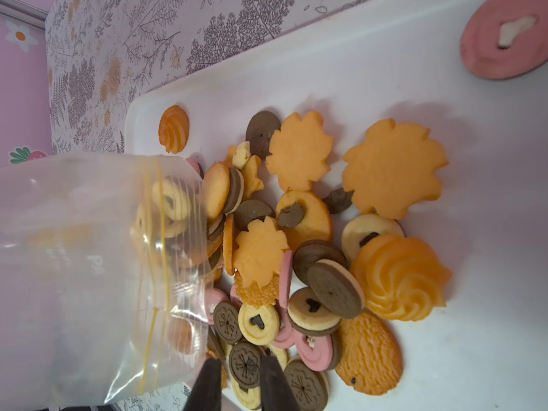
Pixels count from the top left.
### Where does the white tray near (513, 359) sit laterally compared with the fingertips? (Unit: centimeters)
Maybe 11.5cm right.

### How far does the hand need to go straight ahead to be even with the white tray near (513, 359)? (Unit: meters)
Roughly 0.014m ahead of the tips.

